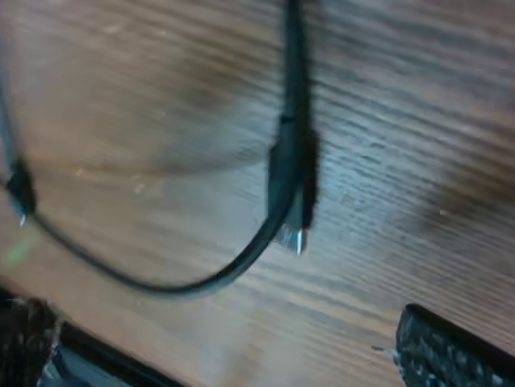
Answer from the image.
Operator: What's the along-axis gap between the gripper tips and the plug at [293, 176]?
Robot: About 3 cm.
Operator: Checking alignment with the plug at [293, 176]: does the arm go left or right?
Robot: Right, that's it.
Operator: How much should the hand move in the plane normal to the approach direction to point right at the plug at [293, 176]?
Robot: Move 2 cm to the right and 3 cm up.
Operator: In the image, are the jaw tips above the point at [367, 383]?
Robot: Yes.
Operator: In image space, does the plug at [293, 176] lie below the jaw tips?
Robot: No.
